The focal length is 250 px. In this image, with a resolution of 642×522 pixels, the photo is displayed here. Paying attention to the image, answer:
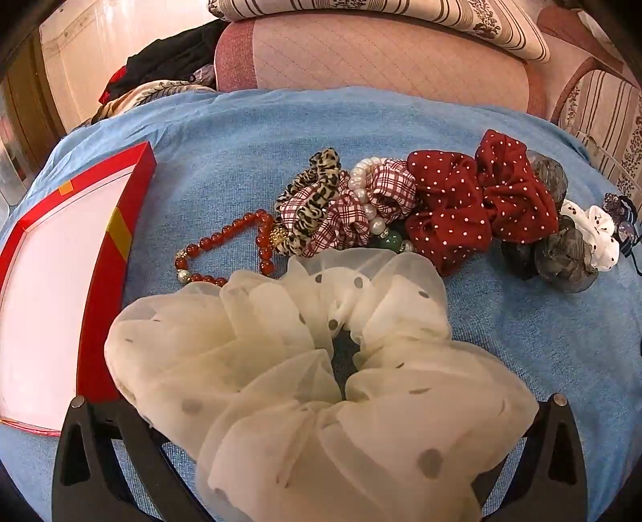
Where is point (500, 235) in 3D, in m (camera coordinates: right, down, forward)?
(0.090, -0.016, 0.098)

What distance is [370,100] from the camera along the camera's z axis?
277 millimetres

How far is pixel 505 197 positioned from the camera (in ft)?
0.30

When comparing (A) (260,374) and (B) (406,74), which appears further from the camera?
(B) (406,74)

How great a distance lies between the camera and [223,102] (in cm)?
31.0

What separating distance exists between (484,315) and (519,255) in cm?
5.0

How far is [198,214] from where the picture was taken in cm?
15.1

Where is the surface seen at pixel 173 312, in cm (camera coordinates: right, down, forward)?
(-5.0, 1.5, 7.4)

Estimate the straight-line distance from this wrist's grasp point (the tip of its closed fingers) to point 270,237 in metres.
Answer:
0.06

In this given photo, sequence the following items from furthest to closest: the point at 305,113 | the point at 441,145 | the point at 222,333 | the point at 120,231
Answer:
1. the point at 305,113
2. the point at 441,145
3. the point at 120,231
4. the point at 222,333

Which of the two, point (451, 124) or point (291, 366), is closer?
point (291, 366)

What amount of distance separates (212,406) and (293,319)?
0.04 m

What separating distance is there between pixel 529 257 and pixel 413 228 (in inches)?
3.11

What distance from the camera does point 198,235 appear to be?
0.14 meters

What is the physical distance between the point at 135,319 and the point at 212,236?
0.257ft

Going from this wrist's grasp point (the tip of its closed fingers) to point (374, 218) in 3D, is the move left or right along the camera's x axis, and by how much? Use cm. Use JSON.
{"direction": "right", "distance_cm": 2.8}

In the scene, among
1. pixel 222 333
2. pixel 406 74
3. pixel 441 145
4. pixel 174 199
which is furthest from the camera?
pixel 406 74

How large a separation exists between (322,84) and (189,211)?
38.8 cm

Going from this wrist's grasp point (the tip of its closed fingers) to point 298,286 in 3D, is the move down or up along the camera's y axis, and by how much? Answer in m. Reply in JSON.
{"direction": "up", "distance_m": 0.029}

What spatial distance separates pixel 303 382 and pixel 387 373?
0.95 inches

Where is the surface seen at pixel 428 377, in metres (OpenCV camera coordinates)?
(0.029, 0.029, 0.057)

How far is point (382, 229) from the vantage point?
0.12 metres

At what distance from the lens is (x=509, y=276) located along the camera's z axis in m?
0.12

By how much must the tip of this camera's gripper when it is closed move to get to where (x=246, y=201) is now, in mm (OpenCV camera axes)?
(-48, -79, 25)

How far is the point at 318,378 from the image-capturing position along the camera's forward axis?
6.9 centimetres

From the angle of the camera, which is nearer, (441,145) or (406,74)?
(441,145)

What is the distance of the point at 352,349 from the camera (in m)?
0.10
